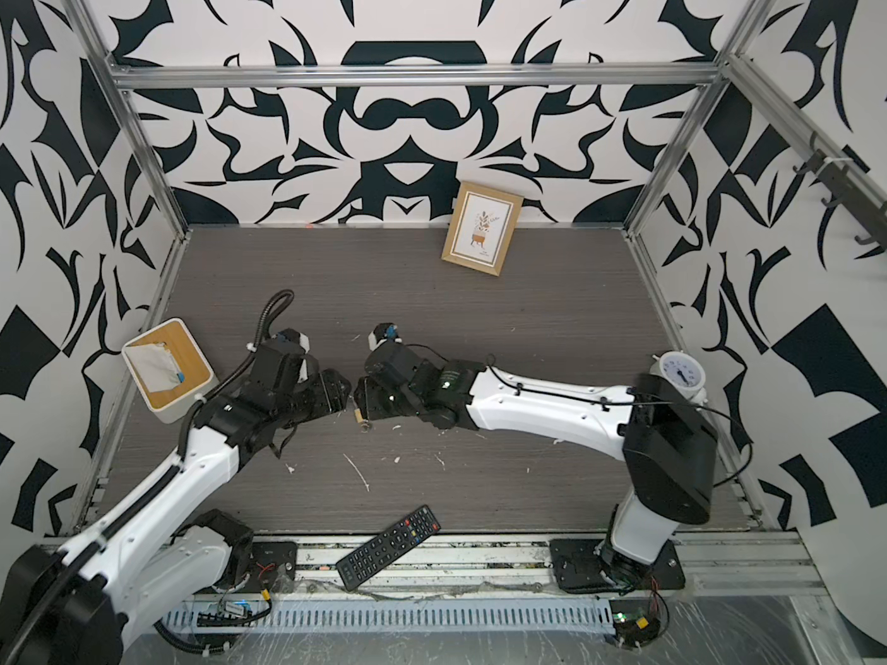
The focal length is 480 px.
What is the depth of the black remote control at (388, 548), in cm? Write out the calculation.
Real size ≈ 18.2 cm
Opposite edges: (339, 580), (437, 515)
Size in the image = √((437 - 339)² + (580 - 515)²) = 118 px
Depth = focal length · real size / size in the image = 480 · 18.2 / 118 = 74.0 cm
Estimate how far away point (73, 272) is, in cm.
86.9
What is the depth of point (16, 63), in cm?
73.1
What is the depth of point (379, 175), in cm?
117.2
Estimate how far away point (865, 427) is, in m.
0.683
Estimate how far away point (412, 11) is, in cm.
88.2
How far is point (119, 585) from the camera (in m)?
0.425
